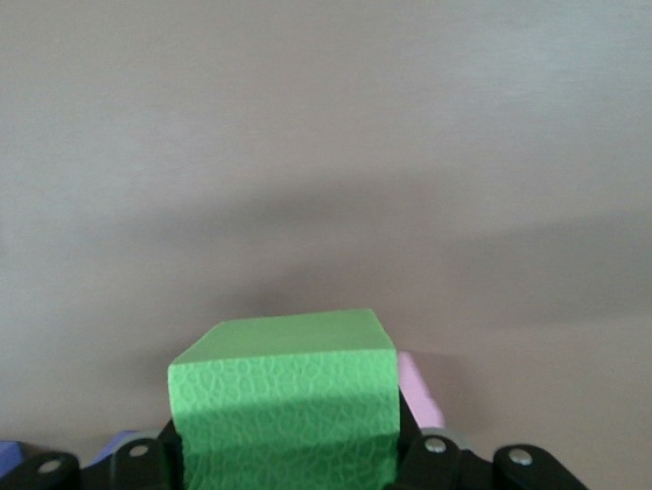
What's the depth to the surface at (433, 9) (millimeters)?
Roughly 272 millimeters
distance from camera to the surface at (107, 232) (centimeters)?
Roughly 35 centimeters
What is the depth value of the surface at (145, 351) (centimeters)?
Roughly 37 centimeters
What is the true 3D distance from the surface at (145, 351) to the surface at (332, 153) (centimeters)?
Roughly 22 centimeters
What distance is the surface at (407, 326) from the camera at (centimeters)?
Roughly 32 centimeters
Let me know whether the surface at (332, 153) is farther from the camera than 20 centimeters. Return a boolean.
True
